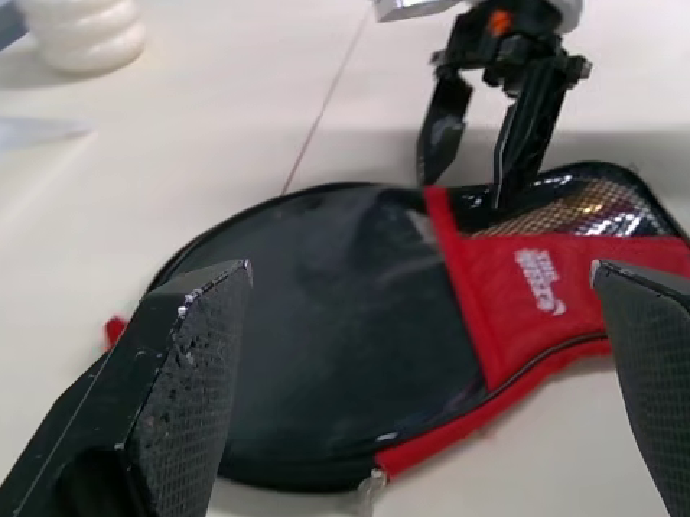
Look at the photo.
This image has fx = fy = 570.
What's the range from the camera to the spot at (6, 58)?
It's about 601 mm away.
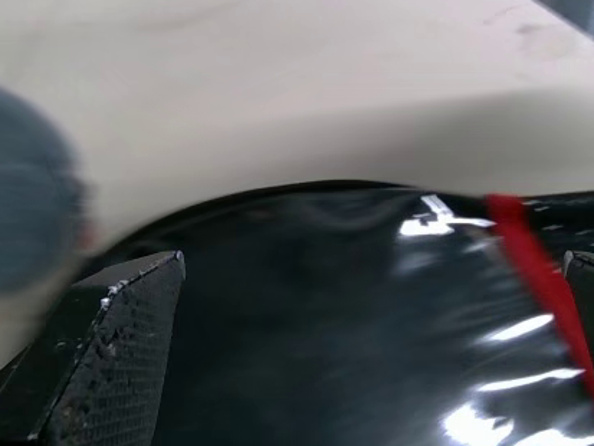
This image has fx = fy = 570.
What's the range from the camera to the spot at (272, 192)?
It's about 220 mm away.
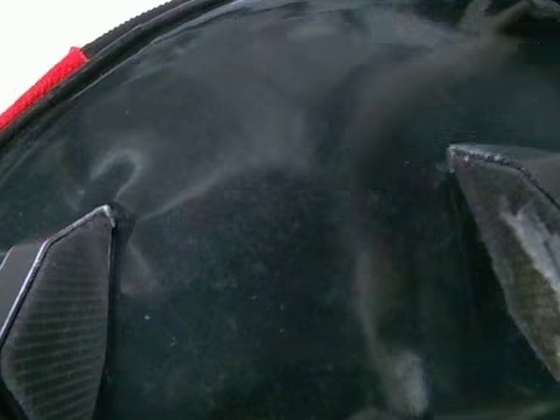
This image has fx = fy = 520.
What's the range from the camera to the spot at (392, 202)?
It's about 101 mm away.
